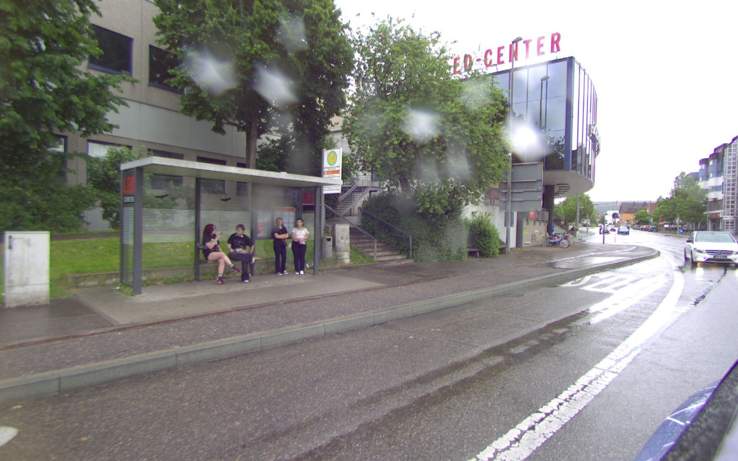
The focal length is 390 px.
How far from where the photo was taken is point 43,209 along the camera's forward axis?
38.6 feet

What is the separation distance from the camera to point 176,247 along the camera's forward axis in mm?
10647

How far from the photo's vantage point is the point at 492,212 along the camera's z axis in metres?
21.4

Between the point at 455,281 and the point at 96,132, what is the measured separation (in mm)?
13883

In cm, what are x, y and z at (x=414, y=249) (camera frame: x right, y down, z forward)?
(177, 70, 1520)

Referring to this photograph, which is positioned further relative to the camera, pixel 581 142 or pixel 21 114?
pixel 581 142

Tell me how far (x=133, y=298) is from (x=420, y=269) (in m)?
8.20

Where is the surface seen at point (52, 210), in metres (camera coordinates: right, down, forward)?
(-9.70, -0.60, 11.87)

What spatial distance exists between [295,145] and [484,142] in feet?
37.7

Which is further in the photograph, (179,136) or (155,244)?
(179,136)

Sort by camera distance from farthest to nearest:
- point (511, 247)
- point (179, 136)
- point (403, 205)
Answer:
point (511, 247), point (179, 136), point (403, 205)

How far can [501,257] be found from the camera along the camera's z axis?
18850 millimetres

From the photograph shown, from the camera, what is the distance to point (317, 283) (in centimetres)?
936

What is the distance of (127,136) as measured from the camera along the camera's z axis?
17.3 m

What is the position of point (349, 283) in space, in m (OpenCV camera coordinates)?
(-0.47, 1.24, 9.54)

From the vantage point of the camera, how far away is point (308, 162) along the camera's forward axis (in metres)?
20.4

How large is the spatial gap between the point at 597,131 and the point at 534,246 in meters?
9.42

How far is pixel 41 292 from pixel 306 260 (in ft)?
22.4

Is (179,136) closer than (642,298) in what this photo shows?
No

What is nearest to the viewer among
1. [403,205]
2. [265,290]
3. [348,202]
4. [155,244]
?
[265,290]

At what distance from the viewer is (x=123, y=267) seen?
8563 mm

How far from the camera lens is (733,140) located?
241ft

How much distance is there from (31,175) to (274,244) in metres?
7.96
